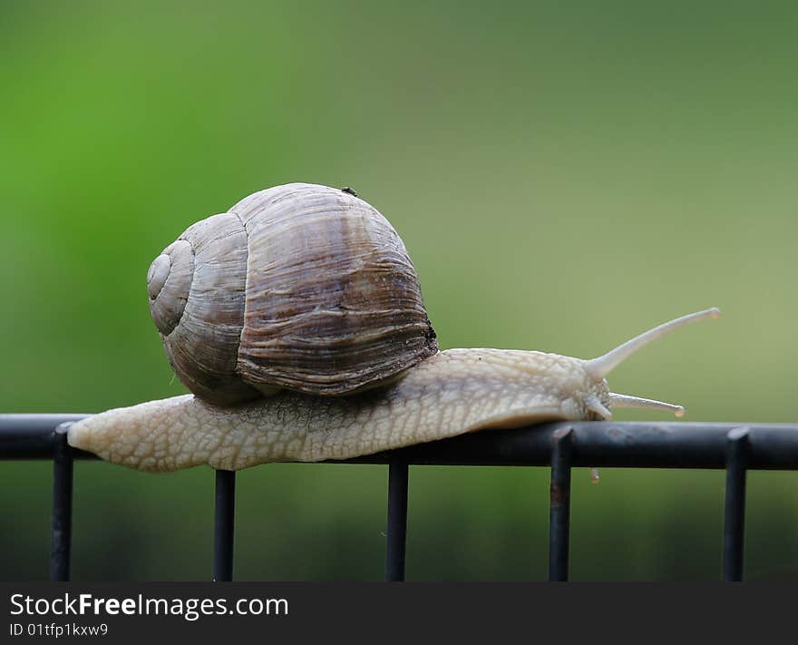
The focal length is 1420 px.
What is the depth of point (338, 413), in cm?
22.9
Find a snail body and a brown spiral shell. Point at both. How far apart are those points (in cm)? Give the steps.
Snail body: pixel (349, 393), depth ≈ 22.4 cm
Brown spiral shell: pixel (288, 298), depth ≈ 22.0 cm
Difference across the image ≈ 1.8 cm
Depth difference = 22.4 - 22.0 = 0.4 cm
Total distance = √(difference across the image² + depth difference²) = √(1.8² + 0.4²) = 1.8 cm
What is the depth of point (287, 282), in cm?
22.0
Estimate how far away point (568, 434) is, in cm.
17.2
